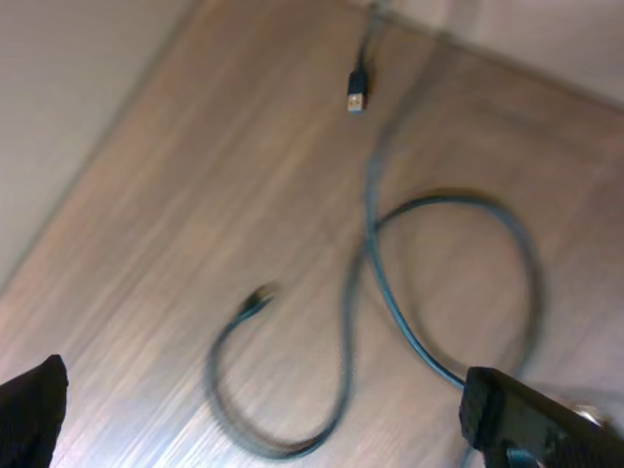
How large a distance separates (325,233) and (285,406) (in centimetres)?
13.5

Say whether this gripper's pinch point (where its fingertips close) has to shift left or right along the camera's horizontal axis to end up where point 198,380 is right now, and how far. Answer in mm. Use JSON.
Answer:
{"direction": "left", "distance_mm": 84}

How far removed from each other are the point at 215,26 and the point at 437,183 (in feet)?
0.856

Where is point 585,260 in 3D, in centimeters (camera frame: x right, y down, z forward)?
(17.4, 1.7, 28.7)

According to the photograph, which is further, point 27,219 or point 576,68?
point 27,219

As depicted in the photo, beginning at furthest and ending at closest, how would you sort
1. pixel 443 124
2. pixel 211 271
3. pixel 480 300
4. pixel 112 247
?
1. pixel 112 247
2. pixel 211 271
3. pixel 443 124
4. pixel 480 300

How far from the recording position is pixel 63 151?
0.386 meters

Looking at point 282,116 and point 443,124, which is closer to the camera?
point 443,124

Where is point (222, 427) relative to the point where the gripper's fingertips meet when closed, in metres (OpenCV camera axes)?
(-0.061, 0.118, 0.232)

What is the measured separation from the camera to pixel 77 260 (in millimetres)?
394

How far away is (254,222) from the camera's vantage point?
352mm

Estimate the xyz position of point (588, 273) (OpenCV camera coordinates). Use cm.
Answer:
(17.5, 2.5, 28.5)

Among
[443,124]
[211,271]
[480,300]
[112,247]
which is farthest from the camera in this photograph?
[112,247]

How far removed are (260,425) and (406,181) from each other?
0.216 metres

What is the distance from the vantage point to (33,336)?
392 millimetres

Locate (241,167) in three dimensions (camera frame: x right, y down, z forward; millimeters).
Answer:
(-63, -59, 365)

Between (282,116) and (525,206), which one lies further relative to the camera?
(282,116)

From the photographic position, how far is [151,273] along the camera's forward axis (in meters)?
0.369

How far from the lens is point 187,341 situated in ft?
1.141

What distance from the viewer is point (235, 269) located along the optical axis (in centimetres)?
34.8

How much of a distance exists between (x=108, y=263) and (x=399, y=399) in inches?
11.06

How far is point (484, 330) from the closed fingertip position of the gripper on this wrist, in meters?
0.237

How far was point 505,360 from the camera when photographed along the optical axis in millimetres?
287

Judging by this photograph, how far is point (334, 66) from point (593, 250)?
0.762 ft

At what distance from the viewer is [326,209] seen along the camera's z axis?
1.108 feet

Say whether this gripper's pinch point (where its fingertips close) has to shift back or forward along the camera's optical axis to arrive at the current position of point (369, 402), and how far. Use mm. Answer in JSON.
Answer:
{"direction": "forward", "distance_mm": 209}

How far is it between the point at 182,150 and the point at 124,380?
0.214m
